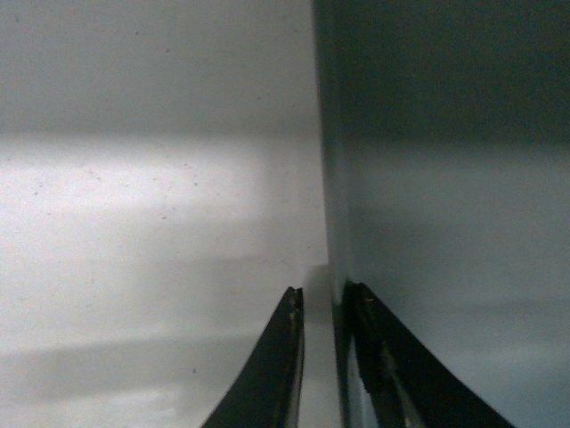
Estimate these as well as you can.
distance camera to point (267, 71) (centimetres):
11.7
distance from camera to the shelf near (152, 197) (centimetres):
10.9
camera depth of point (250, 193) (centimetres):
11.2
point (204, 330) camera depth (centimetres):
10.4
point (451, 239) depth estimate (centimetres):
10.8
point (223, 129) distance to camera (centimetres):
11.4
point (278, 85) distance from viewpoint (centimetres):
11.7
